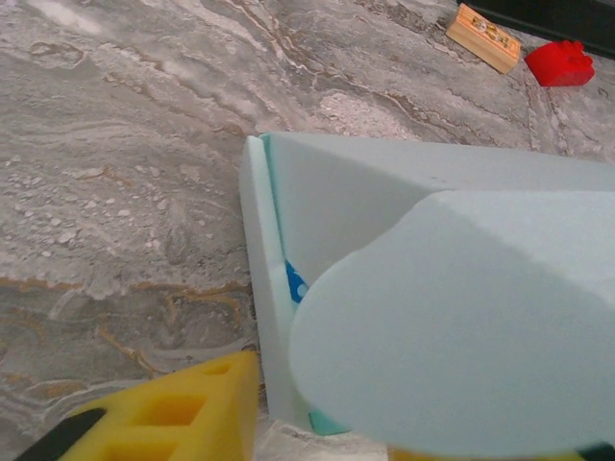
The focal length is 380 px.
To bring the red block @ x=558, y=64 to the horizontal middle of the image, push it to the left.
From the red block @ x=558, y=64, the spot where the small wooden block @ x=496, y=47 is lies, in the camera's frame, 6cm to the left, 0cm up and 2cm back.
